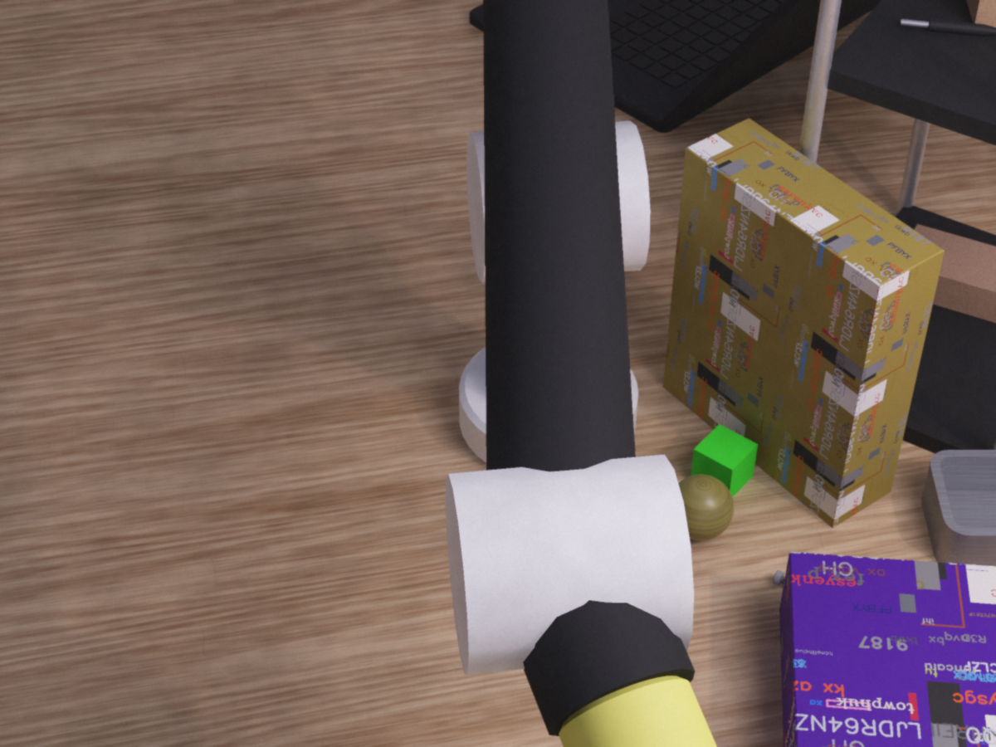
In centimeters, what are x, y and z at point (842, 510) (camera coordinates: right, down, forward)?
(22.5, 8.9, 120.9)

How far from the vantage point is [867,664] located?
1.06m

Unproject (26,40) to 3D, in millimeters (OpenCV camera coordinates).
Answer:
(-417, -295, 1636)

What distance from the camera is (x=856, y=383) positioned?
44.49 inches

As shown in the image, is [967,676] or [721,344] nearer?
[967,676]

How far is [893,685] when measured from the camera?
3.458 feet

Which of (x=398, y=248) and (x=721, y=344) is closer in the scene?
(x=721, y=344)

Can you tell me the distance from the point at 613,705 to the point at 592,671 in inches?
0.67

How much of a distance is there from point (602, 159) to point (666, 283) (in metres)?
0.44

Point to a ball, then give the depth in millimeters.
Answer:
(706, 506), 1179 millimeters

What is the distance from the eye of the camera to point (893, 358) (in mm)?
1135

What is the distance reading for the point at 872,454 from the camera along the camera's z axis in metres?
1.19

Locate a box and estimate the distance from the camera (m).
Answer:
(797,317), 1.151 m

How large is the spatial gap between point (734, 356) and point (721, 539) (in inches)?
4.79

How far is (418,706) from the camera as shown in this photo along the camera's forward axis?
110.8cm

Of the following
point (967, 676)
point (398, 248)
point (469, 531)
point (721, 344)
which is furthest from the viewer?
point (398, 248)

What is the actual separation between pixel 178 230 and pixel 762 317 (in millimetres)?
498

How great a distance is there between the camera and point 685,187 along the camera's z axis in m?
1.19

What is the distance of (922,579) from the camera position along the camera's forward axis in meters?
1.11
